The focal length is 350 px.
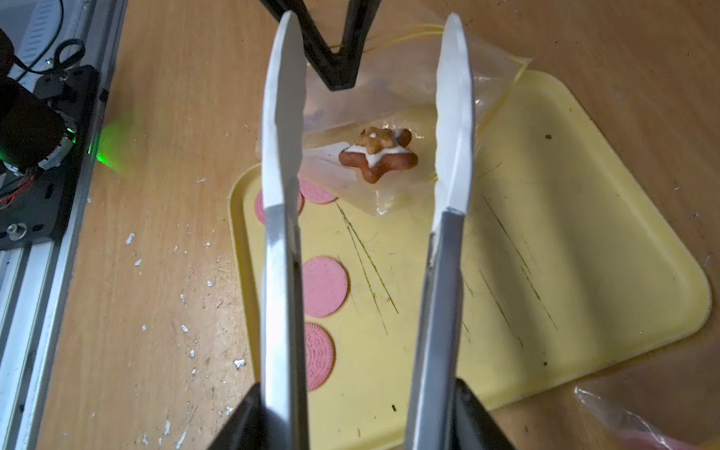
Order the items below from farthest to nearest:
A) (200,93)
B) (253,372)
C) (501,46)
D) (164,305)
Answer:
(200,93) > (501,46) > (164,305) > (253,372)

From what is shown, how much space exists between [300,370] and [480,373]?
18.8 cm

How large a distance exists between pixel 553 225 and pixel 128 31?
1.694 ft

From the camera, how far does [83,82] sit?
373 millimetres

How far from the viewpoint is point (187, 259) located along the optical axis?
294 mm

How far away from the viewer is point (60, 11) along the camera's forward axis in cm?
44.1

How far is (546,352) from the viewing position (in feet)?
0.79

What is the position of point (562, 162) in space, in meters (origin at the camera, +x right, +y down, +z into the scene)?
(0.165, -0.048, 0.287)

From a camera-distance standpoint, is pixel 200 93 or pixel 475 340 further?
pixel 200 93

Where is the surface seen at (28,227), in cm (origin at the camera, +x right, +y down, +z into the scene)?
(-30.7, 0.1, 31.1)

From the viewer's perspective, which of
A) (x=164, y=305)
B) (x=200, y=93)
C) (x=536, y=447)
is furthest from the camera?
(x=200, y=93)

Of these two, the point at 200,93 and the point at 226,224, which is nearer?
the point at 226,224

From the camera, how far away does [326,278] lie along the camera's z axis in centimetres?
27.0

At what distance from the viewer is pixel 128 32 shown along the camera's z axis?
0.41 metres

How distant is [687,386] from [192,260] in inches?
13.98

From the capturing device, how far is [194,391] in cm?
25.6

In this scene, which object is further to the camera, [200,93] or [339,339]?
[200,93]

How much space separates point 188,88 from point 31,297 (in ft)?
0.76

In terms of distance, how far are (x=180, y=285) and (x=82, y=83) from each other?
271mm

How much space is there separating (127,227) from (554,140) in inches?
15.16

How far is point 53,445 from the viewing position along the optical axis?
25.4 centimetres

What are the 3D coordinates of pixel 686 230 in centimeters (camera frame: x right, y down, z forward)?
(23.5, 0.3, 25.9)

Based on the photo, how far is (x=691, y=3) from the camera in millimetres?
333
